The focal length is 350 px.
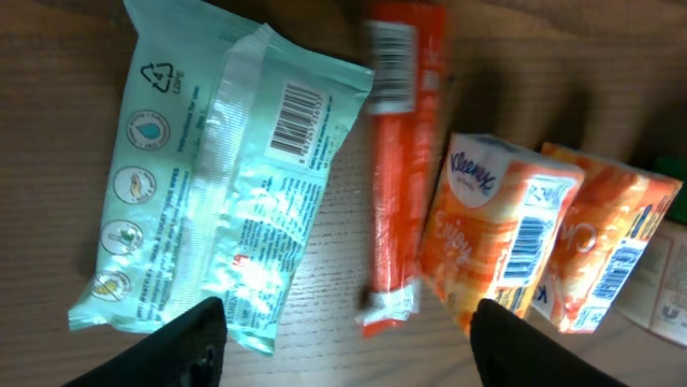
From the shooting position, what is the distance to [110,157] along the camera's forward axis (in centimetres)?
13.2

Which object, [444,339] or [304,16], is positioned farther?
[444,339]

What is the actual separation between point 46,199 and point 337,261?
122 millimetres

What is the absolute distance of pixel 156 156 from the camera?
119mm

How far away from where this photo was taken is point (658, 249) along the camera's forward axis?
6.56 inches

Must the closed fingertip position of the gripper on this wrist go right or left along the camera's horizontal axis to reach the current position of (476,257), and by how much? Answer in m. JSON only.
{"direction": "right", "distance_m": 0.051}

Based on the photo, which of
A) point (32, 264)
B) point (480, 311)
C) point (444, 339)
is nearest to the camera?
point (480, 311)

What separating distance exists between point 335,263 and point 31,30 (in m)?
0.144

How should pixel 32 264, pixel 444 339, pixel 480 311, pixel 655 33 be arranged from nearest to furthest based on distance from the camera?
pixel 480 311
pixel 32 264
pixel 655 33
pixel 444 339

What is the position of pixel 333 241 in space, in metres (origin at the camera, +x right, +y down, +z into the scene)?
(-0.006, 0.023, 0.168)

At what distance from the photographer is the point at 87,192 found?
0.135 m

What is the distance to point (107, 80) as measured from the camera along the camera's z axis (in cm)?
12.3

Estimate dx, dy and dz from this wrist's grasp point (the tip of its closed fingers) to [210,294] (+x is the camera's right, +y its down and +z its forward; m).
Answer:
(-0.051, 0.005, 0.038)

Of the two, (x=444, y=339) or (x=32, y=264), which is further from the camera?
(x=444, y=339)

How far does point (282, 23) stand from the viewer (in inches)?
5.04

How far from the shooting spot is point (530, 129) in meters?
0.169

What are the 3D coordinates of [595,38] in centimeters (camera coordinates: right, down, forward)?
(11.5, -7.2, 15.9)

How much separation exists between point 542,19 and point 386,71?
7.5 centimetres

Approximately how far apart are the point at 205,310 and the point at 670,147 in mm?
248

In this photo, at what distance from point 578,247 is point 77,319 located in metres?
0.205

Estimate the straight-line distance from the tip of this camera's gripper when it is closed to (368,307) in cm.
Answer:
9.3

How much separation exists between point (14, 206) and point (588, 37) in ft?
0.821

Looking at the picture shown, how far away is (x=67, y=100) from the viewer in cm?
12.2

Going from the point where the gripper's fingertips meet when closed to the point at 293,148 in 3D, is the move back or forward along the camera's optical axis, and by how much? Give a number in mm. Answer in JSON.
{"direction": "forward", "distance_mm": 30}

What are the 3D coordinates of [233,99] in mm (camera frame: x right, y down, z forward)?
(-37, -31, 115)

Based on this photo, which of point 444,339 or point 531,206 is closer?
point 531,206

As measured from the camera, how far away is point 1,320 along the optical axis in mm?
146
